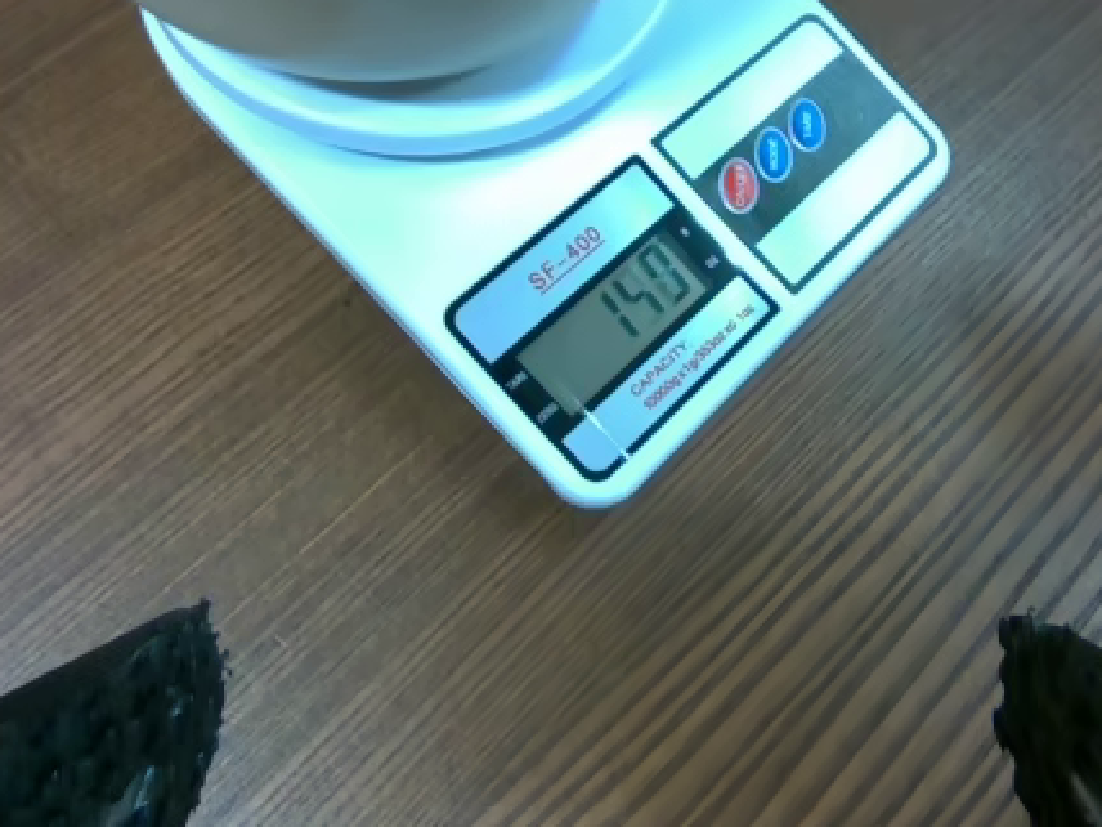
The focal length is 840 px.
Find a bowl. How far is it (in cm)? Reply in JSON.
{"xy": [410, 3], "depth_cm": 14.7}
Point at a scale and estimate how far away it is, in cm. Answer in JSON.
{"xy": [601, 207], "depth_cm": 21.3}
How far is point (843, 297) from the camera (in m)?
0.240
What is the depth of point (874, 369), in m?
0.235
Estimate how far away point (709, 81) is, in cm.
22.8
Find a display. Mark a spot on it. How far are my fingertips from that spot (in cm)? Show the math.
Where the fingertips would meet: pixel (621, 661), depth: about 9.5 cm
Display: pixel (639, 297), depth: about 21.1 cm
Ahead = object depth - fingertip depth = 21.1 - 9.5 = 11.6 cm
Right of the fingertips: about 0.3 cm
Down from the fingertips: about -5.1 cm
Straight-line distance = sqrt(ahead^2 + right^2 + down^2) = sqrt(11.6^2 + 0.3^2 + (-5.1)^2) = 12.7 cm
